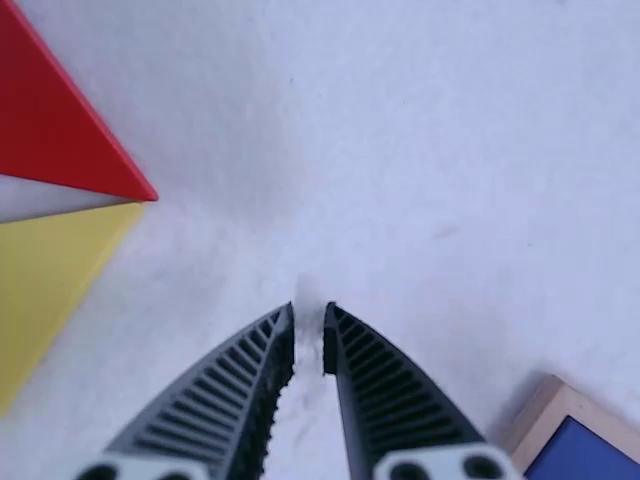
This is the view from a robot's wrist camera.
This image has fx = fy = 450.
1. distance from camera to point 578,153? No need to be exact.
162 mm.
2. Is it more than 80 mm from the camera to point 604,279? True or false?
True.
3. How much more distant from the viewpoint is point 127,20 than point 122,447? No need to be exact.
63 mm.
4. Distance from camera to point 61,131: does it exceed 92 mm? True or false?
True.
5. How far from the camera would you say point 173,176 is? No need to be exact.
150 mm.
6. Can you tell how far point 165,173 is from the camera? No need to be exact.
150 mm.
7. Can you estimate how far point 61,131 is from point 604,279? No need to be exact.
197 mm.
